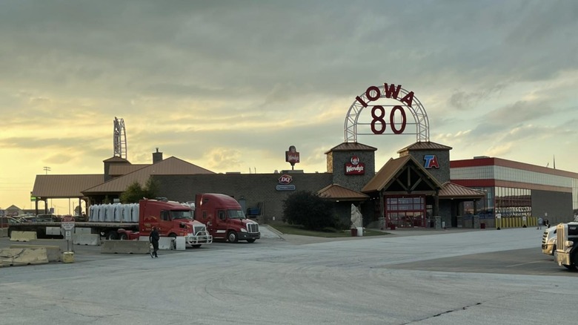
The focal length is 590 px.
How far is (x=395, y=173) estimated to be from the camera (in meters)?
63.8

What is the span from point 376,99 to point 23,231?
138 feet

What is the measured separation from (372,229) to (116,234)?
107 feet

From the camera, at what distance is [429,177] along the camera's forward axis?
6550 cm

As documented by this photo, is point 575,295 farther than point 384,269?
No

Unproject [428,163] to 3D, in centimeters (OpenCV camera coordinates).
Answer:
(1717, 14, 7275)

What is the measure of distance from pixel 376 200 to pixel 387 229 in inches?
248

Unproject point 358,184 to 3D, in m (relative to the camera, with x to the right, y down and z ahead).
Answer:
(8.34, 2.63, 71.19)

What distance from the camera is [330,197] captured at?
6538 centimetres

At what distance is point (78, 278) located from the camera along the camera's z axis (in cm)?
2044

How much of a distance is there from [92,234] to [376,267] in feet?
81.2

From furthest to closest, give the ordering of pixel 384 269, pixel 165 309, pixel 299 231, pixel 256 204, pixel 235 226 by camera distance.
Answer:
1. pixel 256 204
2. pixel 299 231
3. pixel 235 226
4. pixel 384 269
5. pixel 165 309

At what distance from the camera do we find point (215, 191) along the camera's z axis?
67.9m

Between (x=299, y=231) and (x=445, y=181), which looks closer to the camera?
(x=299, y=231)

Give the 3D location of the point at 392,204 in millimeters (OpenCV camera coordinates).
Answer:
(11792, 4776, 67500)

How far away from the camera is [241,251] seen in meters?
33.8

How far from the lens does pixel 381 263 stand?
25750 millimetres

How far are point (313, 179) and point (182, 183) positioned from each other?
15.4 metres

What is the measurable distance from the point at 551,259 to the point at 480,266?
540 cm

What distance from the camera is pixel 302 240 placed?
4575 cm

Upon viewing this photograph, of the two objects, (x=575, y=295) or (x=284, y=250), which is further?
(x=284, y=250)

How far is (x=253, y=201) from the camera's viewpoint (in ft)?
223

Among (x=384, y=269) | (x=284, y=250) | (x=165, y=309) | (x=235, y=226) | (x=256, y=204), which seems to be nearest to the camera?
(x=165, y=309)
